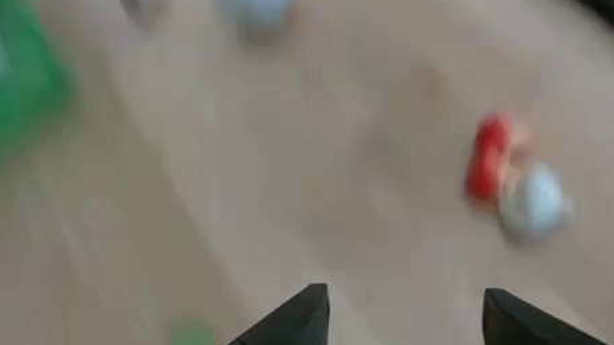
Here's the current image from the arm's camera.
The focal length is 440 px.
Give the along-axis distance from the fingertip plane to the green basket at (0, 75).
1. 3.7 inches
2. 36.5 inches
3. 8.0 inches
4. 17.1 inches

3.

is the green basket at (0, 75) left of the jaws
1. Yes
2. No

1.

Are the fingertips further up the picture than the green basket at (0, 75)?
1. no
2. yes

1.

